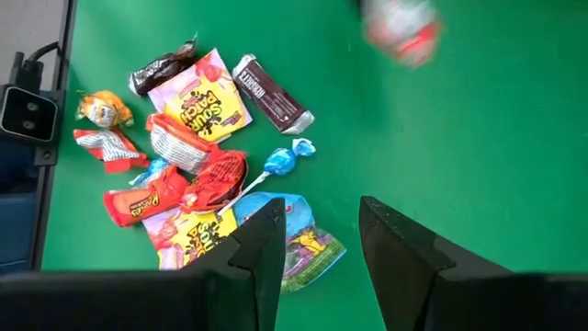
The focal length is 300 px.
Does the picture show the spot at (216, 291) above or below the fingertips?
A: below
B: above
A

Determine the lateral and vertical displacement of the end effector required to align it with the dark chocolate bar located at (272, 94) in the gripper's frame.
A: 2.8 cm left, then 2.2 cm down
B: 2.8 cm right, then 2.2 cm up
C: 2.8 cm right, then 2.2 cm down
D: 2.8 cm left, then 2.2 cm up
D

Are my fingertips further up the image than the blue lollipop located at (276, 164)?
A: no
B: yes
A

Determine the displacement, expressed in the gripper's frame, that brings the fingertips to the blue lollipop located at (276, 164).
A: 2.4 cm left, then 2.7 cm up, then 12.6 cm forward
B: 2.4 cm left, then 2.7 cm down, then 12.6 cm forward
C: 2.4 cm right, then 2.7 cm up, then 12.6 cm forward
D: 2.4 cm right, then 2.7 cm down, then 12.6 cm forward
B

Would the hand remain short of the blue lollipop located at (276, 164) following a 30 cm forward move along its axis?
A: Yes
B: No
B

